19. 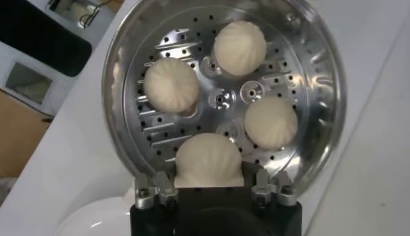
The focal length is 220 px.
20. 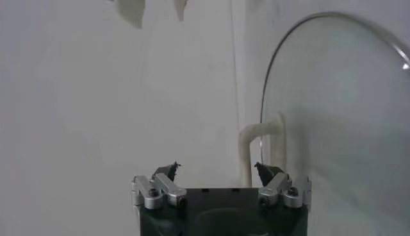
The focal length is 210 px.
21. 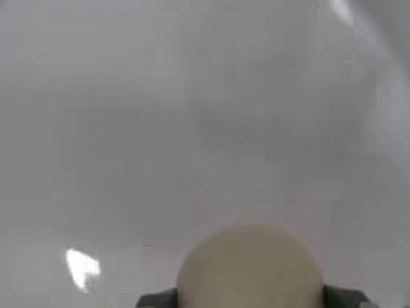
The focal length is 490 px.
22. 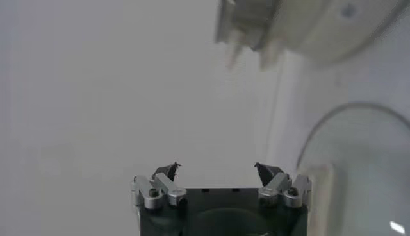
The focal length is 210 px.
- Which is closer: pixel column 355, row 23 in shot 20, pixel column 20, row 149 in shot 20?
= pixel column 355, row 23 in shot 20
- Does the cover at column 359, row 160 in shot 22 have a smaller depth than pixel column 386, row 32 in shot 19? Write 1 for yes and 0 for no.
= 1
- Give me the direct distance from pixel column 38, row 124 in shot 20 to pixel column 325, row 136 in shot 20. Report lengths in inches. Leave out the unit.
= 24.5
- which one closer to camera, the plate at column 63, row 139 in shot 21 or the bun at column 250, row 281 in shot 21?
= bun
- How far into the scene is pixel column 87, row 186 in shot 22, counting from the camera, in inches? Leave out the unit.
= 21.7
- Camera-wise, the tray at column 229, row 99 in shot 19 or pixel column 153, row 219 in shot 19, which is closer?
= pixel column 153, row 219 in shot 19
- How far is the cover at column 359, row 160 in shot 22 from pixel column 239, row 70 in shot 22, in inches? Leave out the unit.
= 15.3
